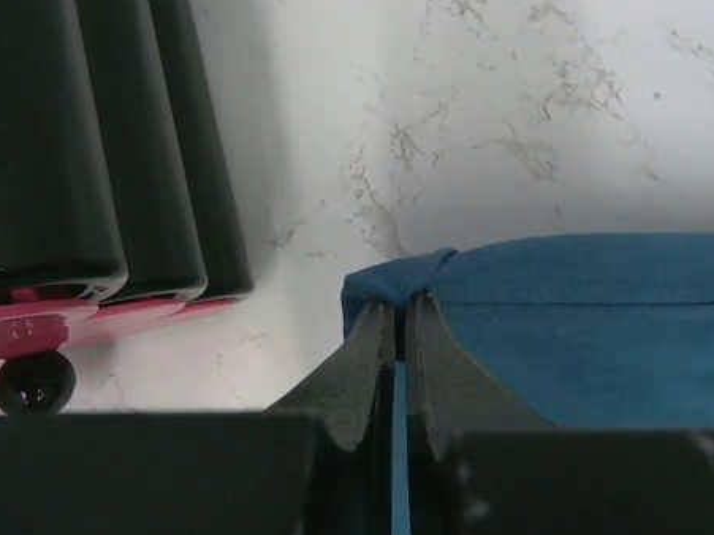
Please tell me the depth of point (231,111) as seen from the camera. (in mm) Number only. 313
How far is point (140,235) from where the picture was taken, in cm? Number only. 19.0
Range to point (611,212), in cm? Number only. 28.8
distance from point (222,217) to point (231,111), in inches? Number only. 3.1
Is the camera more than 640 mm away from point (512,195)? Nope.
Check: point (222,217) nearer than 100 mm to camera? Nope.
